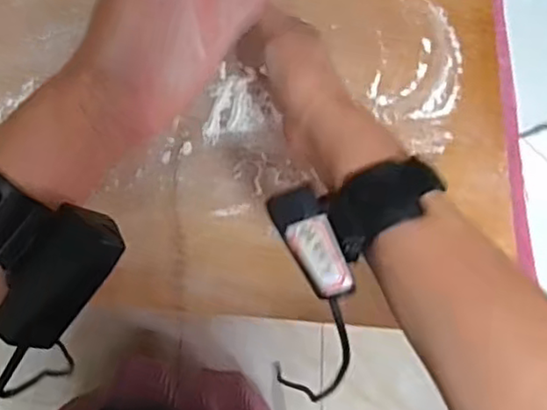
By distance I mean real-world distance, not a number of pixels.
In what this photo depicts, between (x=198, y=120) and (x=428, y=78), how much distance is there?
224 mm

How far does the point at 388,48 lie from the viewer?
60.8 cm

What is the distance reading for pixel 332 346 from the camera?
144.1cm

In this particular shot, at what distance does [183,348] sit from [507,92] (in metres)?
0.94

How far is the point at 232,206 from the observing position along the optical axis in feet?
1.87

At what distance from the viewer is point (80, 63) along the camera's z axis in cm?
28.5

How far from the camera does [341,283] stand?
1.284 ft

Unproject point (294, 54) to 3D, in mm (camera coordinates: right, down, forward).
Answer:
(14, -104, 417)

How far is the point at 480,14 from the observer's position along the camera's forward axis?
0.63 metres

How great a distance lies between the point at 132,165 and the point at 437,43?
0.32 metres

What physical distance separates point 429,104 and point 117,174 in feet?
0.99

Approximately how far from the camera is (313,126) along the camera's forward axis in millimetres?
414

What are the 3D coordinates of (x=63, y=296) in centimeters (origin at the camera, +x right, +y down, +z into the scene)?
(-9.7, 4.2, 27.6)

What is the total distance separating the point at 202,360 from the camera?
54.53 inches

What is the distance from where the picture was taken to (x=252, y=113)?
580mm

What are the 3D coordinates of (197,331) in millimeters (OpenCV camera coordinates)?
(-176, 264, 1380)

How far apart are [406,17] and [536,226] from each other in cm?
34.2
